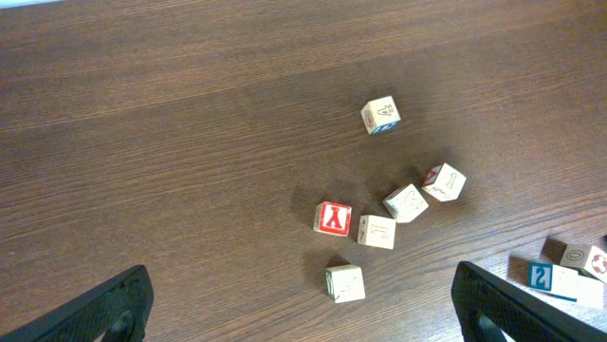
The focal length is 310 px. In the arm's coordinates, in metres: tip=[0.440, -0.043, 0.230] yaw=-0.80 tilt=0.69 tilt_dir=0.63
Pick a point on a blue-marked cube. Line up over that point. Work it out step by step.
Blue-marked cube: pixel (380, 112)
Spot straight below the gripper: (276, 254)
Error right in the picture ~ 0.109 m
Error up in the picture ~ 0.154 m
Picture right, in the arm's axes = (cos(yaw), sin(yaw)) = (cos(-0.80), sin(-0.80)) = (0.697, -0.717)
Picture up, in the arm's axes = (-sin(yaw), cos(yaw)) = (0.717, 0.697)
Move = error right * picture right + error up * picture up = 0.109 * (0.697, -0.717) + 0.154 * (0.717, 0.697) = (0.186, 0.029) m
New position = tip + move = (0.440, -0.043) + (0.186, 0.029) = (0.626, -0.014) m
Distance to move = sqrt(0.186**2 + 0.029**2) = 0.188 m
Lined up to begin with (within 0.02 m)? 0.188 >= 0.02, so no
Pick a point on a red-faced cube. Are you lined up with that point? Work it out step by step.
Red-faced cube: pixel (334, 213)
Spot straight below the gripper: (276, 254)
Error right in the picture ~ 0.056 m
Error up in the picture ~ 0.042 m
Picture right, in the arm's axes = (cos(yaw), sin(yaw)) = (cos(-0.80), sin(-0.80)) = (0.697, -0.717)
Picture up, in the arm's axes = (-sin(yaw), cos(yaw)) = (0.717, 0.697)
Move = error right * picture right + error up * picture up = 0.056 * (0.697, -0.717) + 0.042 * (0.717, 0.697) = (0.069, -0.011) m
New position = tip + move = (0.440, -0.043) + (0.069, -0.011) = (0.509, -0.054) m
Distance to move = sqrt(0.069**2 + (-0.011)**2) = 0.070 m
Lined up (within 0.02 m)? 0.070 >= 0.02, so no
